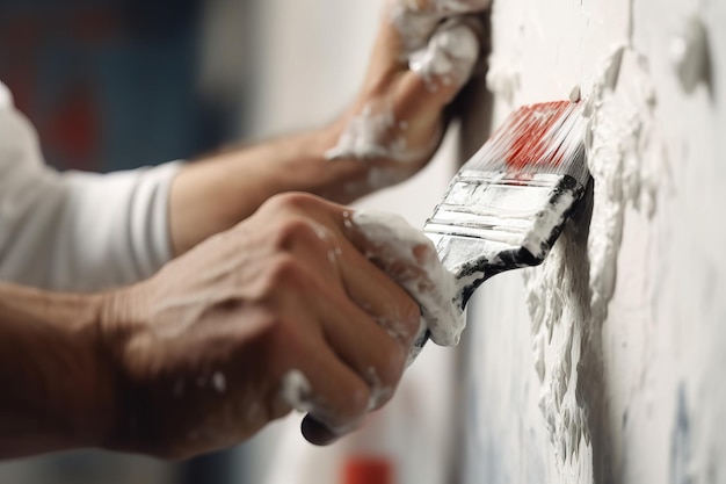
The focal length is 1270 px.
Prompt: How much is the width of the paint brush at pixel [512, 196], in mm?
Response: Somewhere near 55 mm.

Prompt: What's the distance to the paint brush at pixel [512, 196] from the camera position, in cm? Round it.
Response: It's 60 cm away.

